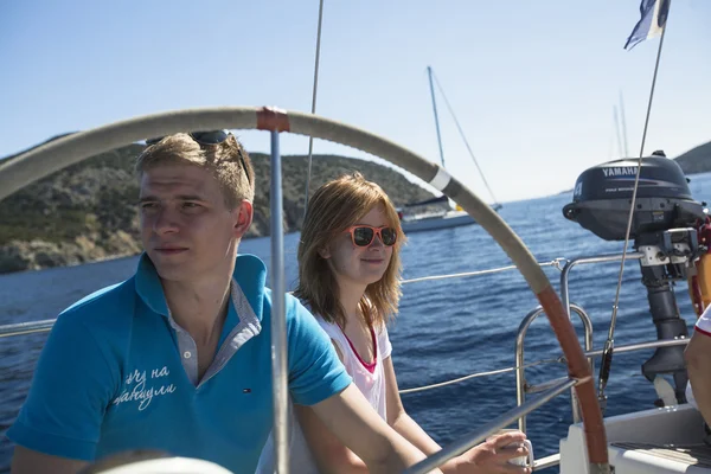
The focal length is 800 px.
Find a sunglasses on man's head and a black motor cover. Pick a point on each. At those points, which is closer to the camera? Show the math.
Sunglasses on man's head: pixel (207, 142), depth ≈ 126.8 cm
Black motor cover: pixel (616, 198), depth ≈ 243.1 cm
Comparison: 126.8 < 243.1
Closer to the camera: sunglasses on man's head
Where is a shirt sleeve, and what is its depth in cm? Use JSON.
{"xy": [66, 395], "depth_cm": 121.2}
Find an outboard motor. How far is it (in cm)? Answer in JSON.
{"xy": [648, 235], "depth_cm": 228.8}
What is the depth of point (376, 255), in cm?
168.5
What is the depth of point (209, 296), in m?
1.34
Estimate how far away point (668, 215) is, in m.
2.33
